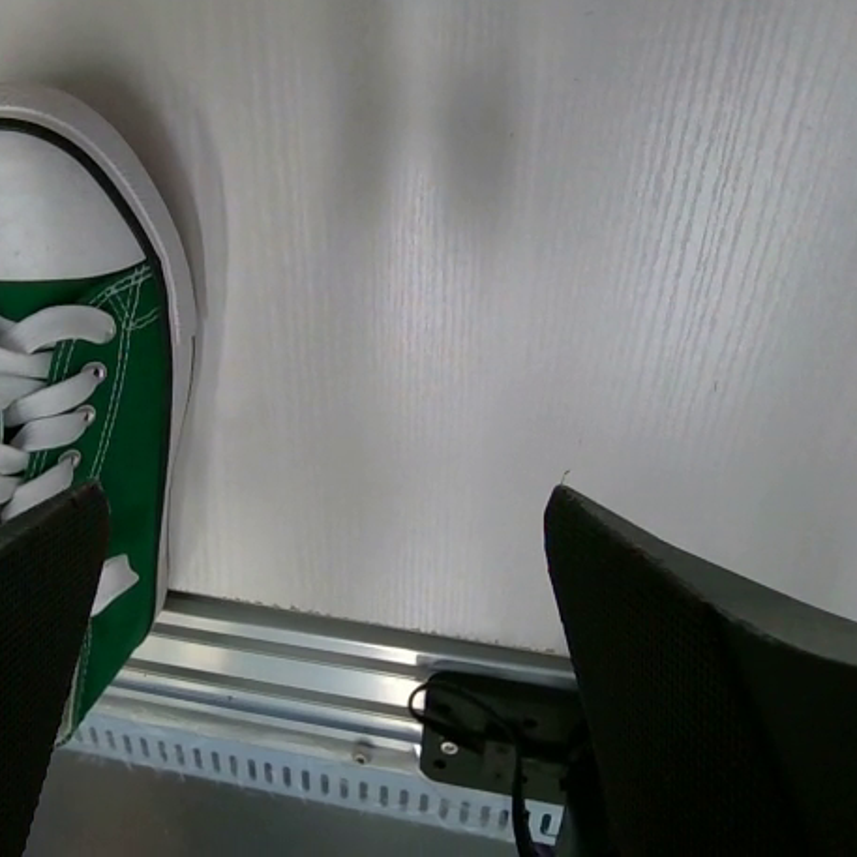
To centre the green shoes seen at (15,370) in the photo, should the camera be panned right or left? Left.
If the metal rail seen at (297,651) and the green shoes seen at (15,370) swapped places, would the metal rail seen at (297,651) look smaller to the camera afterward? No.
Once the photo is flipped top to bottom, which side of the frame holds the green shoes seen at (15,370), right or left? Left.
In a nearest-first ordering of the green shoes seen at (15,370) and the metal rail seen at (297,651) by distance from the camera, would placing the metal rail seen at (297,651) first be correct or wrong? Wrong.
Viewed upside down, would the green shoes seen at (15,370) look lower in the photo than the metal rail seen at (297,651)? Yes.
If the photo is revealed on screen with an upward wipe, which of the metal rail seen at (297,651) or the green shoes seen at (15,370) shows up first? The metal rail.
